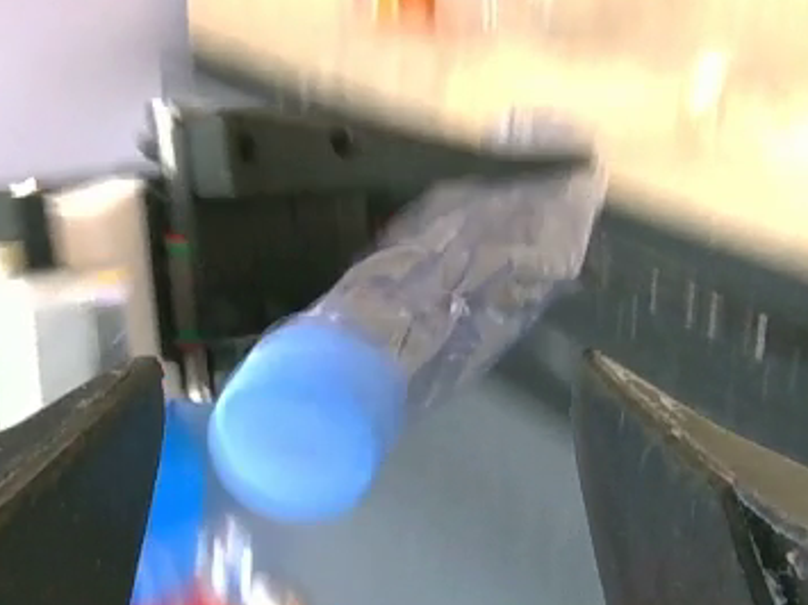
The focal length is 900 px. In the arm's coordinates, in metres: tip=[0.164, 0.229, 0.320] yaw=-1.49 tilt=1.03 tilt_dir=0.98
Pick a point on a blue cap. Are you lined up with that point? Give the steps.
Blue cap: at (310, 410)
Spot straight below the gripper: (367, 372)
Offset right in the picture: about -0.007 m
Offset up in the picture: about -0.006 m
Picture right, in the arm's axes = (cos(yaw), sin(yaw)) = (cos(-1.49), sin(-1.49)) = (0.081, -0.997)
Picture up, in the arm's axes = (-sin(yaw), cos(yaw)) = (0.997, 0.081)
Move = offset right * picture right + offset up * picture up = -0.007 * (0.081, -0.997) + (-0.006) * (0.997, 0.081) = (-0.007, 0.006) m
New position = tip + move = (0.164, 0.229) + (-0.007, 0.006) = (0.157, 0.235) m
Length of the move = sqrt((-0.007)^2 + 0.006^2) = 0.009 m
Lined up (within 0.02 m)? 0.009 < 0.02, so yes
